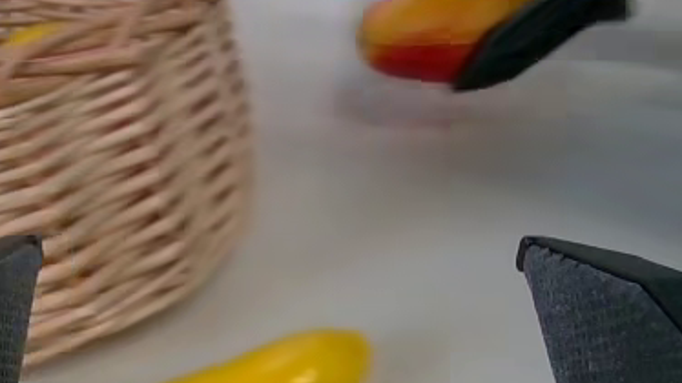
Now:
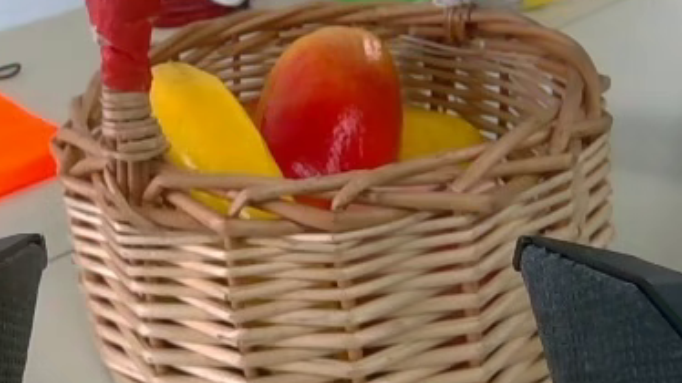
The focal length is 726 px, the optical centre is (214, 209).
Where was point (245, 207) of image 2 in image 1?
out of view
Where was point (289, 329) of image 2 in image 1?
out of view
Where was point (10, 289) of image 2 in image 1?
on the gripper
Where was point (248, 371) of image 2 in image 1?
out of view
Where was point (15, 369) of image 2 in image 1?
on the gripper
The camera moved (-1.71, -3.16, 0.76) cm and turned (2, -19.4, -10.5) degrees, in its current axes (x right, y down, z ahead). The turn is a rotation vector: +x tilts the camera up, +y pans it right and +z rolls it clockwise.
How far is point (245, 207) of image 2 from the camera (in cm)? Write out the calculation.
Match in image 1: out of view, so can't triangulate
Estimated depth ≈ 20.7 cm
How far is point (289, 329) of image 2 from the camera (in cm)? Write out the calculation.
Match in image 1: out of view, so can't triangulate
Estimated depth ≈ 21.9 cm
